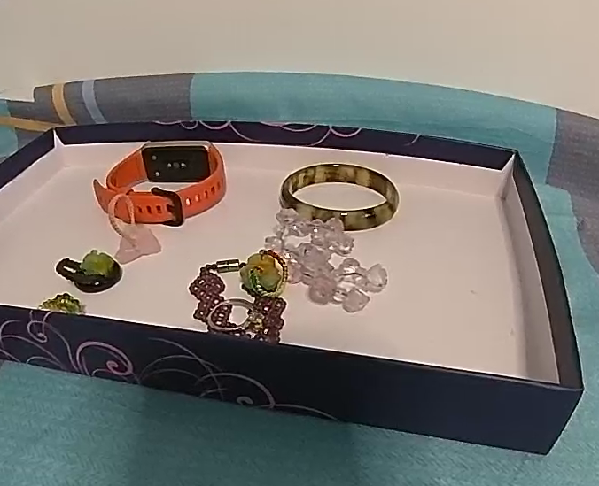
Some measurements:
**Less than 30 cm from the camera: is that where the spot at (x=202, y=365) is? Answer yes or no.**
yes

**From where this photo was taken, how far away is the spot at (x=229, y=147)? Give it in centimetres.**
~32.7 cm

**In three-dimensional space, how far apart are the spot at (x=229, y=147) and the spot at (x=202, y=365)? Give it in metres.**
~0.188 m

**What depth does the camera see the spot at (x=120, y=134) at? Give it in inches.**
~13.4 in

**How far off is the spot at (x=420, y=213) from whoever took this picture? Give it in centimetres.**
~28.4 cm

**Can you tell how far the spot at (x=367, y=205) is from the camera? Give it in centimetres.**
~29.0 cm

